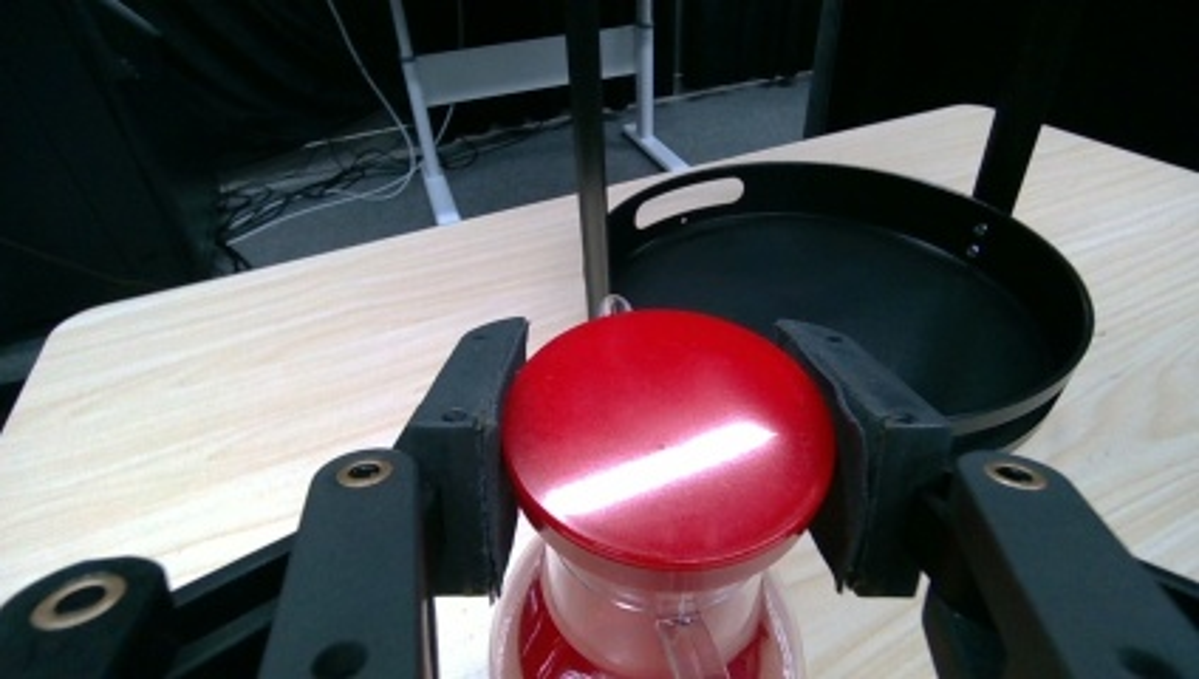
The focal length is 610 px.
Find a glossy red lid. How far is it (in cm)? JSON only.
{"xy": [668, 428], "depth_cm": 8.1}
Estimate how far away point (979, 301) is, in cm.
35.4
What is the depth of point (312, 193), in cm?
199.6
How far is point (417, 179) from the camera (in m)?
2.02
